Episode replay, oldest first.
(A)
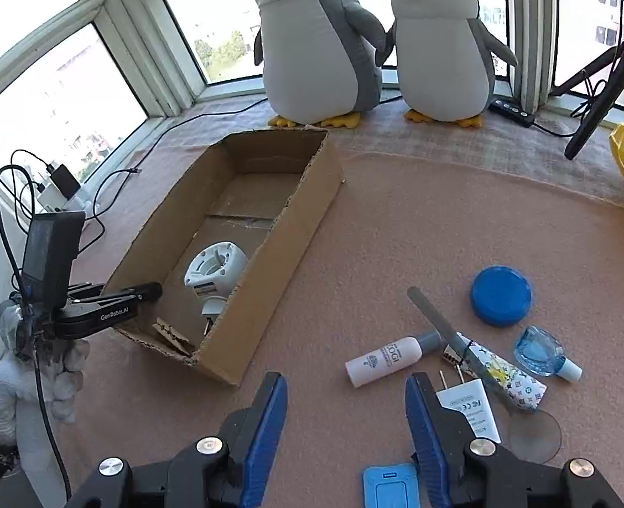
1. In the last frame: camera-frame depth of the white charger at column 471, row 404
Looks like 186 millimetres.
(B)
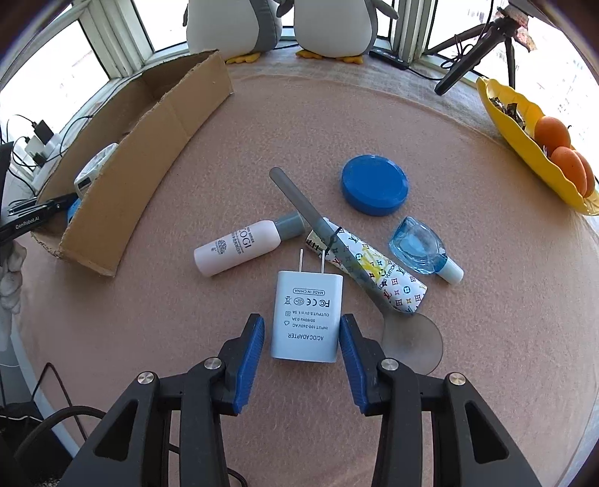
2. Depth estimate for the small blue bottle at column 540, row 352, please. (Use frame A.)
Around 197 millimetres.
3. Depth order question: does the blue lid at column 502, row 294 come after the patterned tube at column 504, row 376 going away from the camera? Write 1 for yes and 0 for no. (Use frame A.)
1
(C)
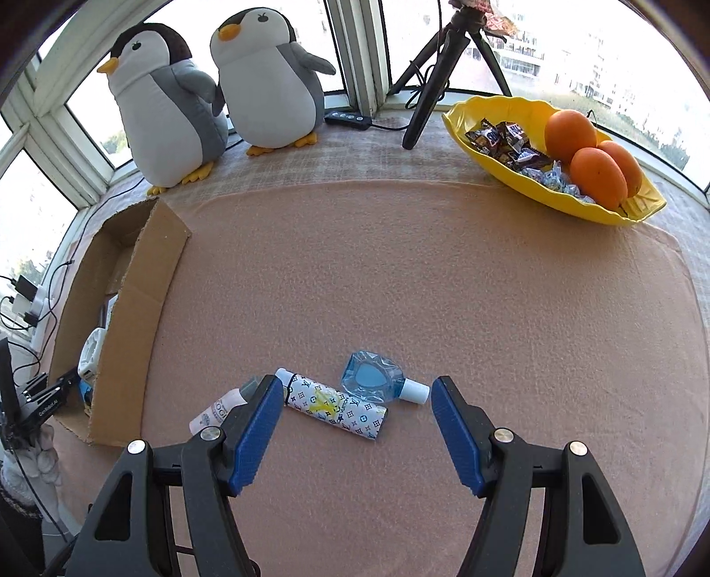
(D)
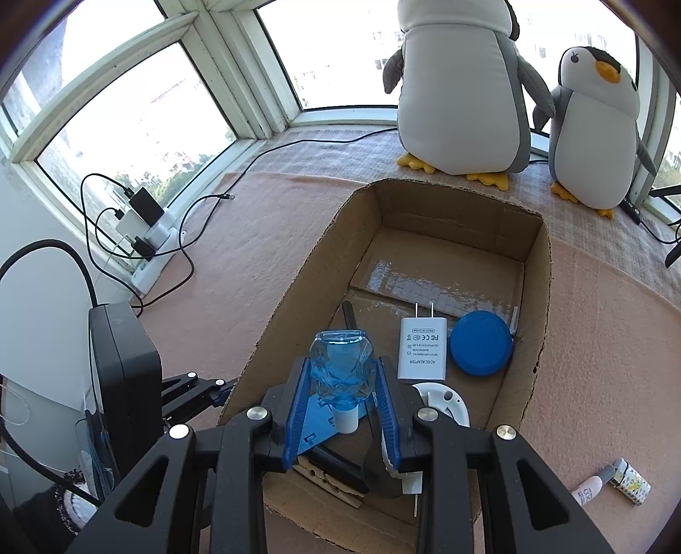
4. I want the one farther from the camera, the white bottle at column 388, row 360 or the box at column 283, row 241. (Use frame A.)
The box, by depth.
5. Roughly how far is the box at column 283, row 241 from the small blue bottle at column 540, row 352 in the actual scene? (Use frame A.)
About 222 millimetres, straight-line.
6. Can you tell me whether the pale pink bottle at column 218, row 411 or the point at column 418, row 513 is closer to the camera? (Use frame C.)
Looks like the point at column 418, row 513.
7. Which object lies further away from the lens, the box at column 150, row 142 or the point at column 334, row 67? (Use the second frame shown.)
The point at column 334, row 67.
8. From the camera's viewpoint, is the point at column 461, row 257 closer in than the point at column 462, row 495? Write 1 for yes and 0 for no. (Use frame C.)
0
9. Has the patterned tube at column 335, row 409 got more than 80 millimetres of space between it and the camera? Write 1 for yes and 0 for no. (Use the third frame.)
1
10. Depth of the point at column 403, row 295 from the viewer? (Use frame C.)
That's 207 millimetres.
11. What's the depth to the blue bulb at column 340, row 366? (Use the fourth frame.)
It's 109 millimetres away.
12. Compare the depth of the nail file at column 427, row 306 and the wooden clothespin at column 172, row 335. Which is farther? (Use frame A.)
The wooden clothespin is the farther one.
